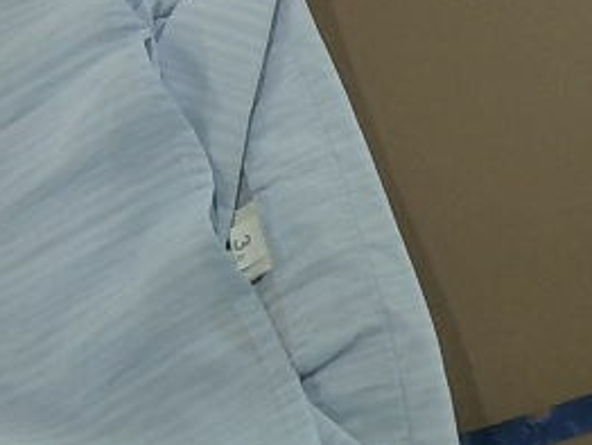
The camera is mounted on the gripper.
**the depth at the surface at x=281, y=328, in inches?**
12.7 inches

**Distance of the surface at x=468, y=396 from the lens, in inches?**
11.6 inches

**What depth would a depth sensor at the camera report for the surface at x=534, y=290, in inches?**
11.6 inches

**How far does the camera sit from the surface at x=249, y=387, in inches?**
12.6 inches

